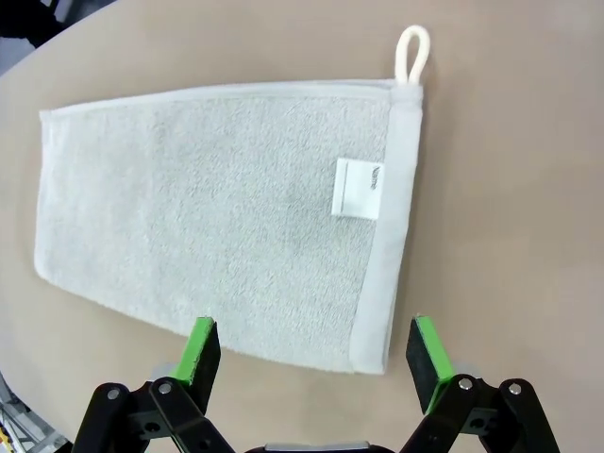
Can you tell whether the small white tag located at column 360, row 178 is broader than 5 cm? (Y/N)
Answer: N.
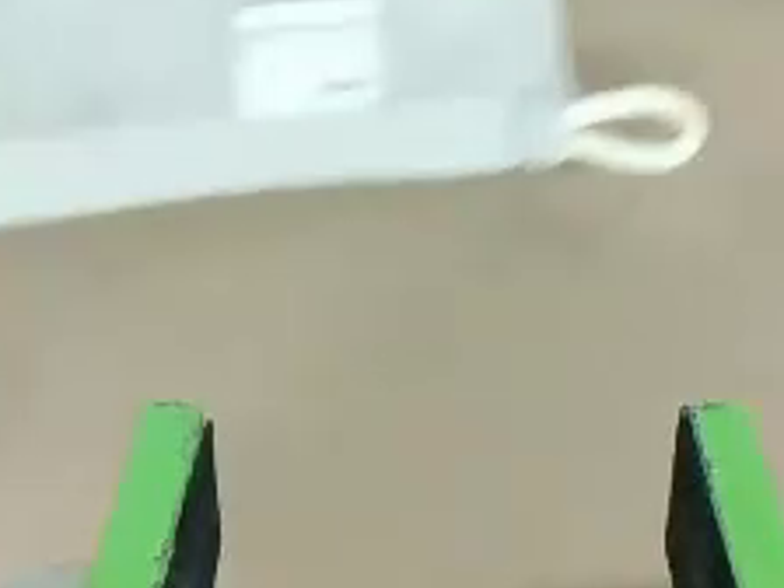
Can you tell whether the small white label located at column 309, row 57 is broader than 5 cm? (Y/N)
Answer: N.
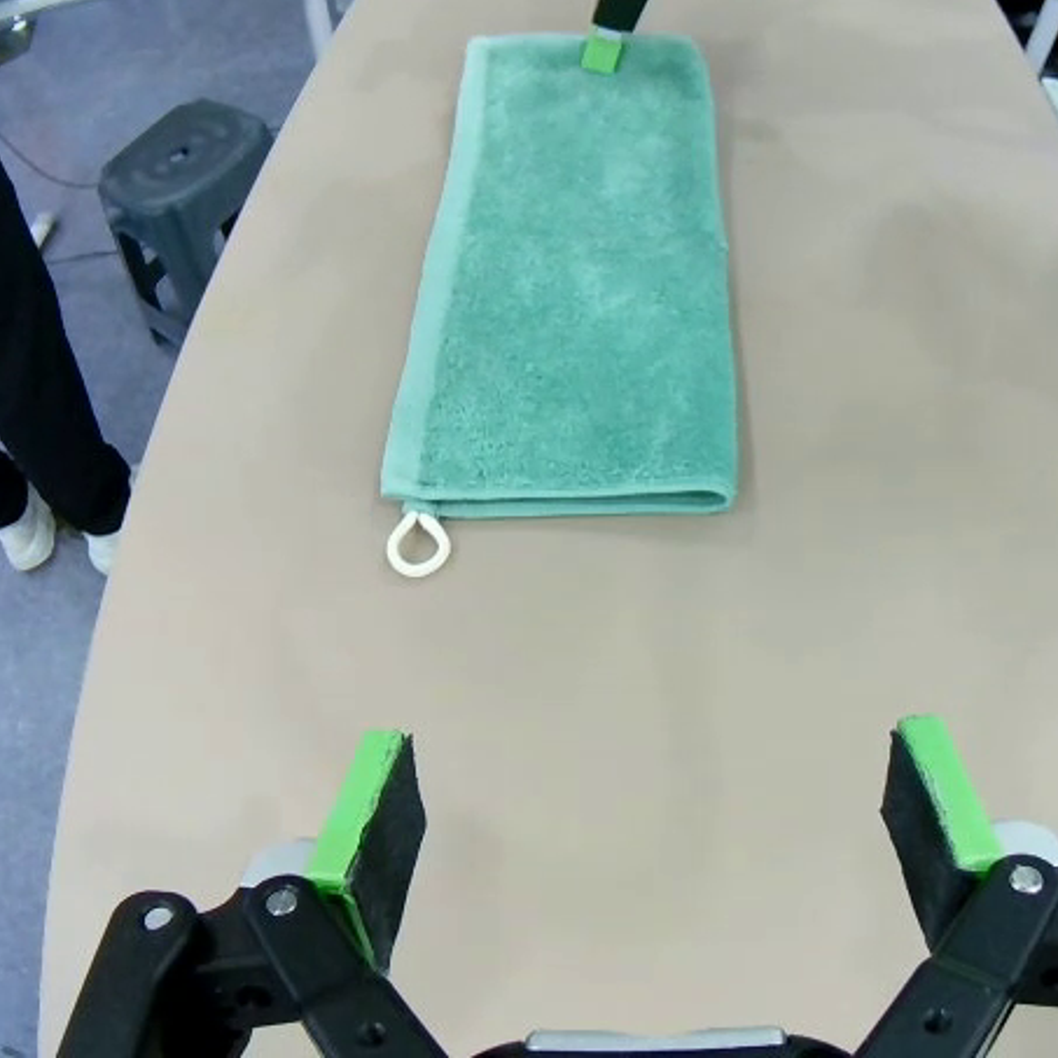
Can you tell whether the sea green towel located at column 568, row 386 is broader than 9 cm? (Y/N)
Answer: Y.
